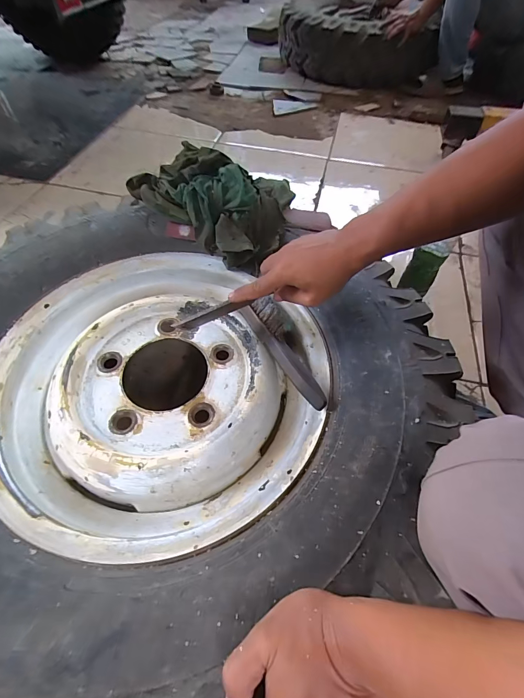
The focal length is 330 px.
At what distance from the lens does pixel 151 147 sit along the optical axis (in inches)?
46.07

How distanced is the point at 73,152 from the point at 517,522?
1436mm

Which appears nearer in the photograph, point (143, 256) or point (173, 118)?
point (143, 256)

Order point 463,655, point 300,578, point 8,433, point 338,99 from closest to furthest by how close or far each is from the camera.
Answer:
point 463,655 < point 300,578 < point 8,433 < point 338,99

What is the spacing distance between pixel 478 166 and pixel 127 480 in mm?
469

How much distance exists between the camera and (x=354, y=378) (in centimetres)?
42.0

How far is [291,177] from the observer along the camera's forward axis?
4.072 ft

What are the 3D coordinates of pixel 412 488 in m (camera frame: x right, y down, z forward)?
(0.152, 0.140, 0.335)

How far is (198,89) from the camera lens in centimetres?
143.4

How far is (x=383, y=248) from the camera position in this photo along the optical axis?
34.8cm

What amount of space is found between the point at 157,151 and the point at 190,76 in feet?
2.304

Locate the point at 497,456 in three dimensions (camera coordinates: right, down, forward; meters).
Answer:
(0.130, 0.059, 0.184)

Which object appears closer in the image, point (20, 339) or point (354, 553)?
point (354, 553)

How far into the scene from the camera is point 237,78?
1.505 meters

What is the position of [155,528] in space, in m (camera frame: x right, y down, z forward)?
(-0.116, 0.198, 0.372)

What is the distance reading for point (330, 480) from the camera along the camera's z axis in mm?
348

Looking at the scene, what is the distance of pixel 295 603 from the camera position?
25.9 centimetres

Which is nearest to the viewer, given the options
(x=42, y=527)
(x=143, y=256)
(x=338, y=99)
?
(x=42, y=527)

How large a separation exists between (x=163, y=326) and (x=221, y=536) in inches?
11.94

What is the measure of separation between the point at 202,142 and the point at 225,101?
1.098ft

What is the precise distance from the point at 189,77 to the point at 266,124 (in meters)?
0.603

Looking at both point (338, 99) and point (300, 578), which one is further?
point (338, 99)

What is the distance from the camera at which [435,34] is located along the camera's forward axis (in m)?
1.405
